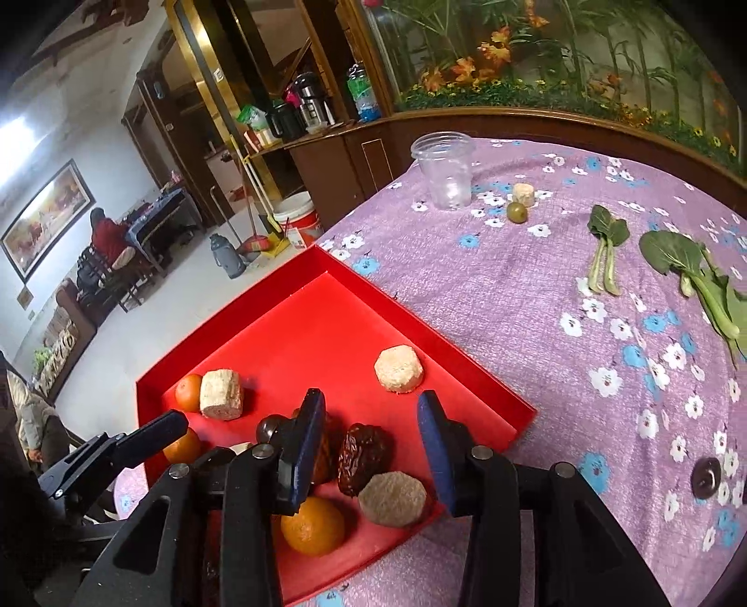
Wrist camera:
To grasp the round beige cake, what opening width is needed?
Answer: It measures about 2.9 cm.
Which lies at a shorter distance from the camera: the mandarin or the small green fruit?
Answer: Closer: the mandarin
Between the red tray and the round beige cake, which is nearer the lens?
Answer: Should be the round beige cake.
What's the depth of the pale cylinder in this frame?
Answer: That's 18.5 cm.
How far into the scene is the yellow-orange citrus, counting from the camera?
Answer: Looks like 11.7 cm.
